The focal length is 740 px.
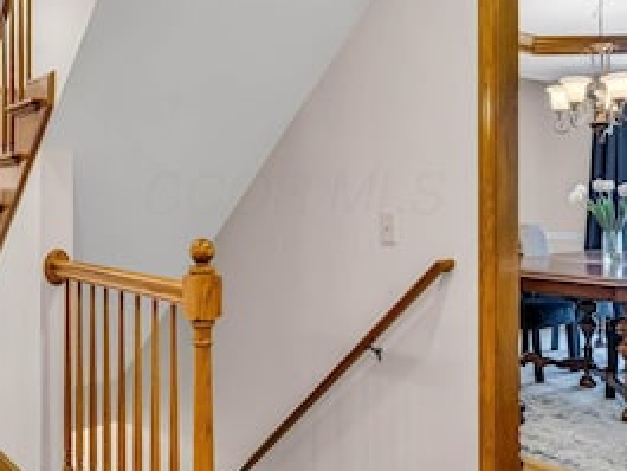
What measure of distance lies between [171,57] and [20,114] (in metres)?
0.71

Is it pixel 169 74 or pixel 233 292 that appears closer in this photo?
pixel 169 74

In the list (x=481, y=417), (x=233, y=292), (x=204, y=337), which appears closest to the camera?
(x=204, y=337)

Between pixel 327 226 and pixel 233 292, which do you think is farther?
pixel 233 292

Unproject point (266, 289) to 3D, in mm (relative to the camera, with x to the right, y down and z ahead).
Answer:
(-219, 240, 3372)

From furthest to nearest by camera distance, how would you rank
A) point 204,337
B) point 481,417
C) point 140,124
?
point 140,124, point 481,417, point 204,337

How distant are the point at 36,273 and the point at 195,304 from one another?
113cm

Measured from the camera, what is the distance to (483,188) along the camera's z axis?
2355mm

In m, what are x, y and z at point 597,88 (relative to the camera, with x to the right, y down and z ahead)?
(1.85, -0.97, 4.83)

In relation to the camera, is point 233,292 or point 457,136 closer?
point 457,136

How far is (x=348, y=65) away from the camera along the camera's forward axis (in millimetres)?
2861

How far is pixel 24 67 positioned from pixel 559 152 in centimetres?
571

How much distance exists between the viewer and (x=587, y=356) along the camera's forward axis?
14.7 ft

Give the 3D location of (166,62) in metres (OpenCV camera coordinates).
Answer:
(-0.54, -0.63, 2.65)

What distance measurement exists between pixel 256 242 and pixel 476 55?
57.2 inches

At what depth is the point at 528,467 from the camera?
3.17m

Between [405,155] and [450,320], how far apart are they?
0.60 metres

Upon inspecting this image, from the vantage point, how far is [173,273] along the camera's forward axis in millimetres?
3600

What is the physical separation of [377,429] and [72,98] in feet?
5.39

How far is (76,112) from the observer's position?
2637mm

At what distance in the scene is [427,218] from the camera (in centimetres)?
257

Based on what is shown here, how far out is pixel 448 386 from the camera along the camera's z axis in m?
2.52

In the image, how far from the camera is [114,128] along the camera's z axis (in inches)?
110
